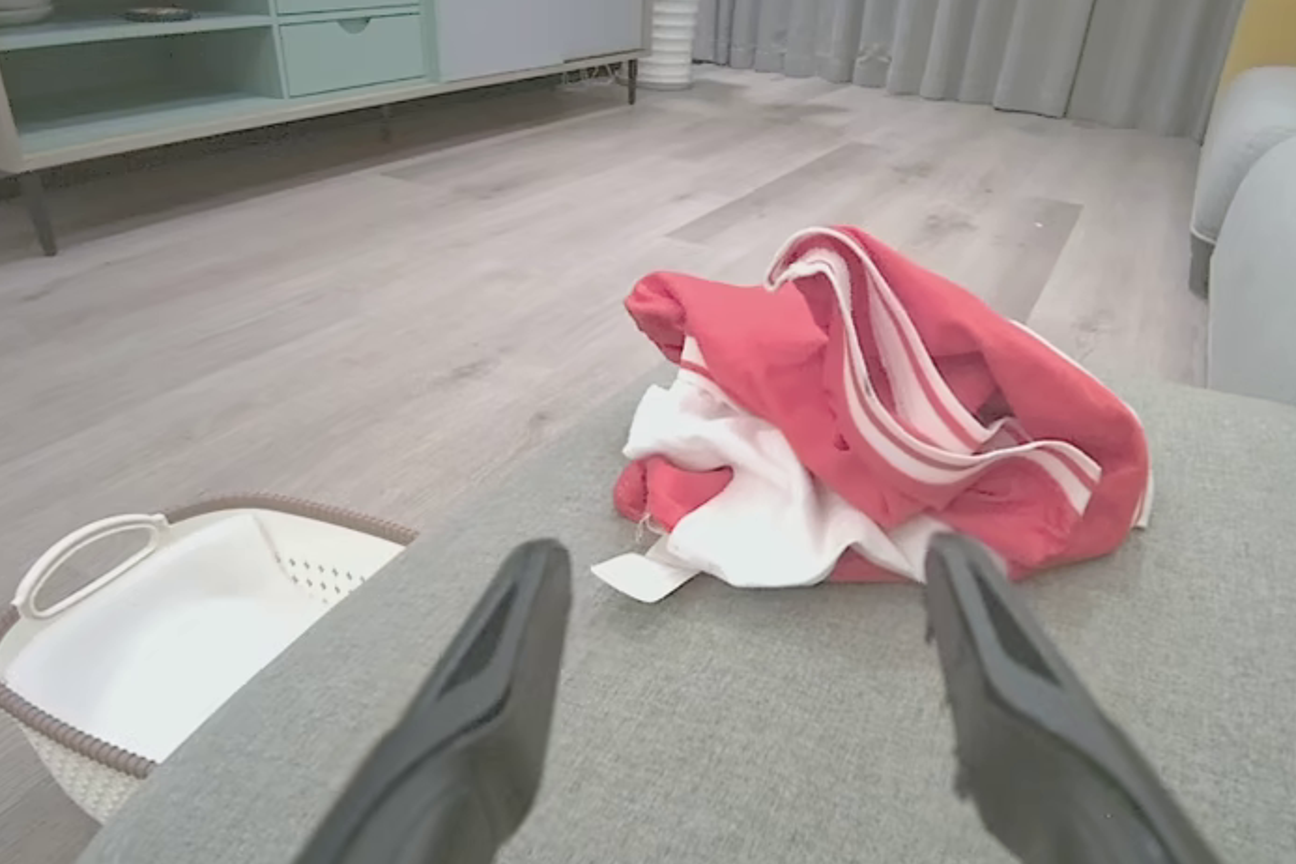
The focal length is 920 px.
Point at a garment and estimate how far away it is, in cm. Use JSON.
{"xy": [868, 419], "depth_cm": 28.3}
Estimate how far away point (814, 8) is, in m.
3.764
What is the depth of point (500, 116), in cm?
270.4
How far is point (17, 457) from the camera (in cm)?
100.2
